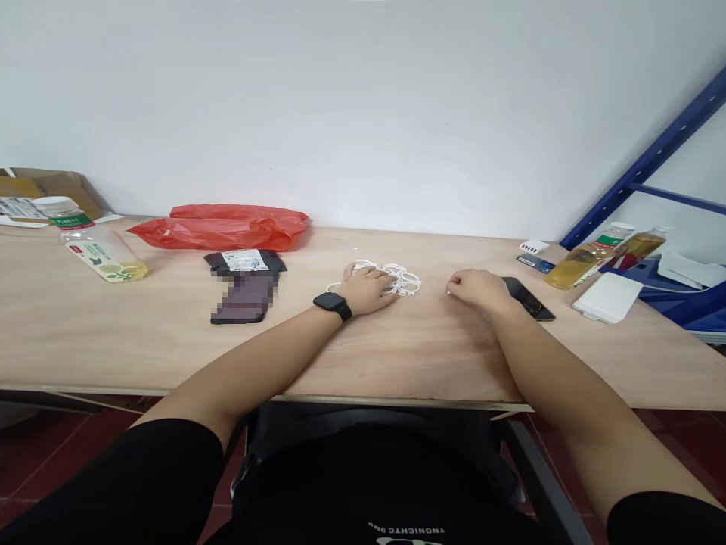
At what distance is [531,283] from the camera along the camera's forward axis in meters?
0.547

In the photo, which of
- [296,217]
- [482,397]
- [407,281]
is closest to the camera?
[482,397]

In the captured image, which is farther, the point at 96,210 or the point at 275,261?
the point at 96,210

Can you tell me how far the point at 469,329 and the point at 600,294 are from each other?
1.132 ft

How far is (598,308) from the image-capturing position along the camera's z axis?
45.9cm

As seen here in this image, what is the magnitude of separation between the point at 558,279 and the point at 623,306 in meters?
0.129

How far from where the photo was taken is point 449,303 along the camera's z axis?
478 mm

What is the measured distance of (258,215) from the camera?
26.14 inches

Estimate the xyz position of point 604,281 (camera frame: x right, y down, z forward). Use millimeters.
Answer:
(579, 28, 542)

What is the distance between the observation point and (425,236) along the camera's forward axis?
0.719m

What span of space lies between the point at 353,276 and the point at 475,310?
10.30 inches

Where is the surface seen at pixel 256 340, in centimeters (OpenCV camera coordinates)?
(-13.5, 11.4, 30.4)

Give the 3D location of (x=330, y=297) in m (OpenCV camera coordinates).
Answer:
(-0.053, 0.052, 0.382)

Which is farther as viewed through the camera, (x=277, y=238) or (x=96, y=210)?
(x=96, y=210)

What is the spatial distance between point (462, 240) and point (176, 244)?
0.778m

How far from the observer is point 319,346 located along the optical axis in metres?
0.341

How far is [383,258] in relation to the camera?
603mm

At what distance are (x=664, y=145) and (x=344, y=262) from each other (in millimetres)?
824

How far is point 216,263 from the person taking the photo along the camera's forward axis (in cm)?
52.2

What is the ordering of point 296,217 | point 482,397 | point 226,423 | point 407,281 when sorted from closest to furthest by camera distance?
point 226,423, point 482,397, point 407,281, point 296,217

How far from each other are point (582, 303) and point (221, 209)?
0.936 m

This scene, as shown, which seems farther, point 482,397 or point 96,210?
point 96,210

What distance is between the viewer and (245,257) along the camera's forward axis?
550 mm
